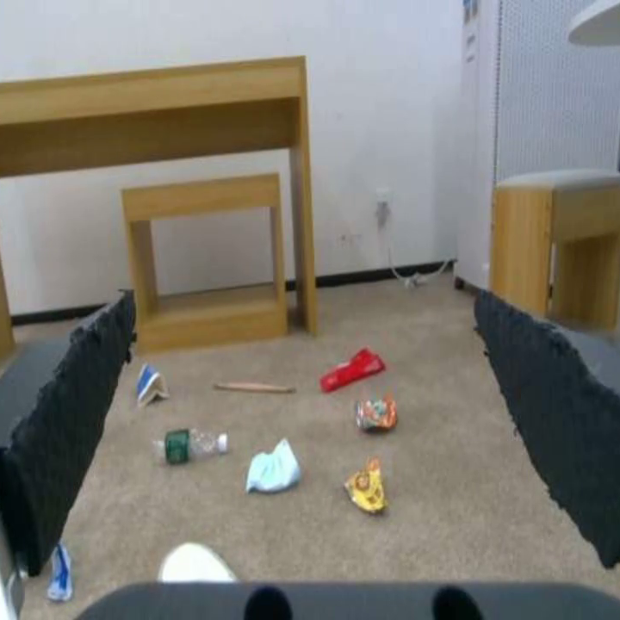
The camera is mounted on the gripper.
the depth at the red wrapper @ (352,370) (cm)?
126.3 centimetres

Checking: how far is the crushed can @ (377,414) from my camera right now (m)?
1.018 metres

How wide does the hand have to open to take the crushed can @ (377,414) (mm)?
99 millimetres

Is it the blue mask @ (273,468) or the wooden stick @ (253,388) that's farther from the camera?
The wooden stick

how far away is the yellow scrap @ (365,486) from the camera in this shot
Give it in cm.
82.3 centimetres

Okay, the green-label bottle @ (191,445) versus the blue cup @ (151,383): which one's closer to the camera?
The green-label bottle

